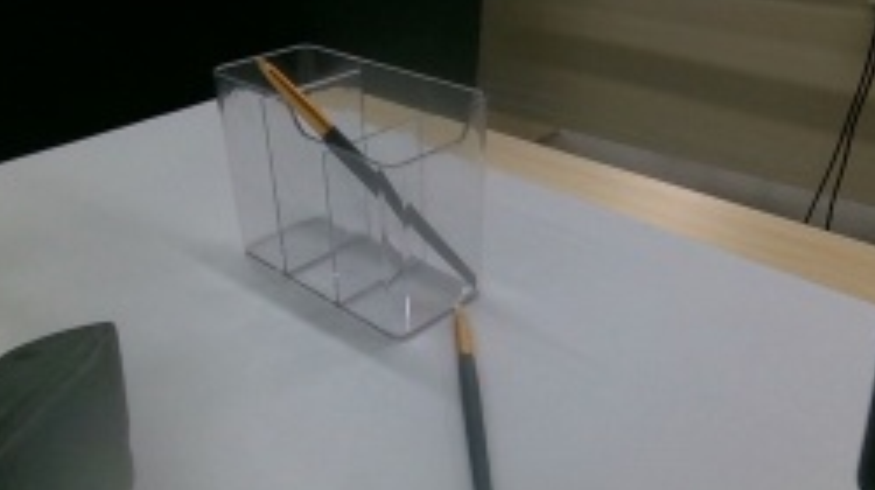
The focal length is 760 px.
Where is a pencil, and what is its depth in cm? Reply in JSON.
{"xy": [463, 320], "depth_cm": 34.6}
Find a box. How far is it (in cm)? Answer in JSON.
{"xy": [358, 194], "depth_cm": 31.4}
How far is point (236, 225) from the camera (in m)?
0.442
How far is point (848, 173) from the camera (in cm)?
137.9
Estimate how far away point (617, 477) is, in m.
0.270
